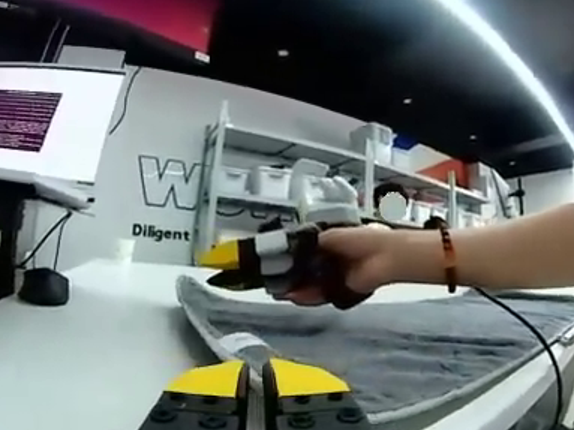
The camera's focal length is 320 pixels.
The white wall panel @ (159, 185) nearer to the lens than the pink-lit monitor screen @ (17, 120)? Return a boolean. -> False
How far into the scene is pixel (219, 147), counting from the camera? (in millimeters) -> 2359 mm
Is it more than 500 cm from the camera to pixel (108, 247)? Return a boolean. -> False
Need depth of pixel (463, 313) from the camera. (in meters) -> 0.418 m
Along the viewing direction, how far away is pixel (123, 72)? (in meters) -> 0.445 m
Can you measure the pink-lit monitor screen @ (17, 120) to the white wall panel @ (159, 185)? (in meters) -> 2.500 m
